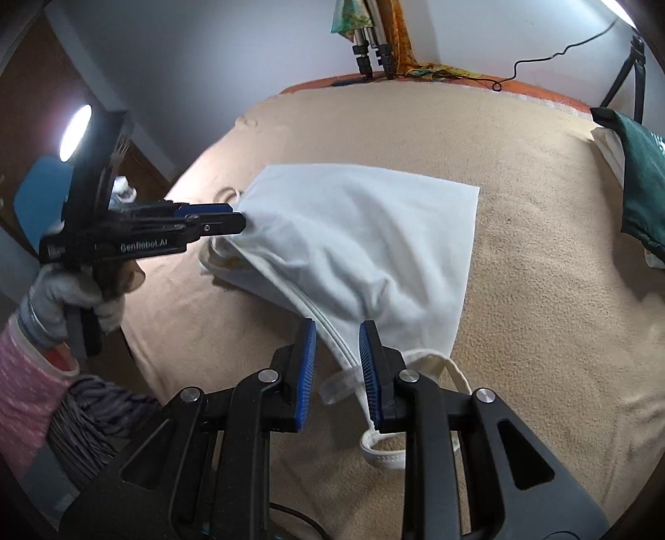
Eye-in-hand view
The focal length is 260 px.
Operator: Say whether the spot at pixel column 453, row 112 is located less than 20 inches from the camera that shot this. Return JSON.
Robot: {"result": true}
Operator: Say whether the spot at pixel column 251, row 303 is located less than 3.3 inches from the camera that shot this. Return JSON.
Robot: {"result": false}
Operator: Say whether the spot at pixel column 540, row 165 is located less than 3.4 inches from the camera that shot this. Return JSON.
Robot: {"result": false}
